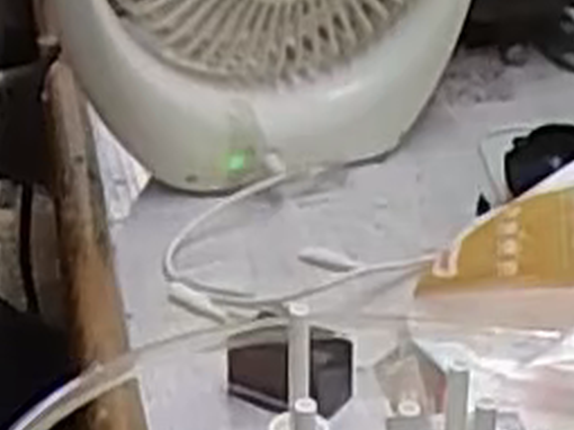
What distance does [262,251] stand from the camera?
0.56 metres

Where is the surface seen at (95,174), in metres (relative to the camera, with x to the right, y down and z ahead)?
(-0.089, -0.019, 0.618)

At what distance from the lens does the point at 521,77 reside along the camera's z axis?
0.73 meters

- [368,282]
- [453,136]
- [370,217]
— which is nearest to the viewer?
[368,282]

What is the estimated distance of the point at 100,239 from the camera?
56.9cm

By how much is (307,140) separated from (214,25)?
69 millimetres

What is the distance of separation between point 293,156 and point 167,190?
0.06m

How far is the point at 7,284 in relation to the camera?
3.188ft

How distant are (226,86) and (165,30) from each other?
3.7 centimetres

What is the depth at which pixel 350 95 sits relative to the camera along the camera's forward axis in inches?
24.63

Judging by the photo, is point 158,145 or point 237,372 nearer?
point 237,372

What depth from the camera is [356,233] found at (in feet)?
1.92

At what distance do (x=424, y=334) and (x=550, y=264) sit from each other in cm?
5.0

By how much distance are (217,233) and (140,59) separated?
83mm

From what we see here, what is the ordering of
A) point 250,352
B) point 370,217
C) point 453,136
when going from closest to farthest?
1. point 250,352
2. point 370,217
3. point 453,136

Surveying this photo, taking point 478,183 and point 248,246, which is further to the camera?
point 478,183

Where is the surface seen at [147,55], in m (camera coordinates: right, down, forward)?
(-0.062, -0.071, 0.589)

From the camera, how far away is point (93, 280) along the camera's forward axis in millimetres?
529

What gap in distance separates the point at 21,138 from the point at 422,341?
73.7 centimetres

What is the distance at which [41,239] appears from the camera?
940 mm

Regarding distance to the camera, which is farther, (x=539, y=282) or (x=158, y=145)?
(x=158, y=145)

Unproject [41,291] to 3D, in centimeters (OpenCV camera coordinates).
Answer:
(-17.6, 5.5, 95.5)

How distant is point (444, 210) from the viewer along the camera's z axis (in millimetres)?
608
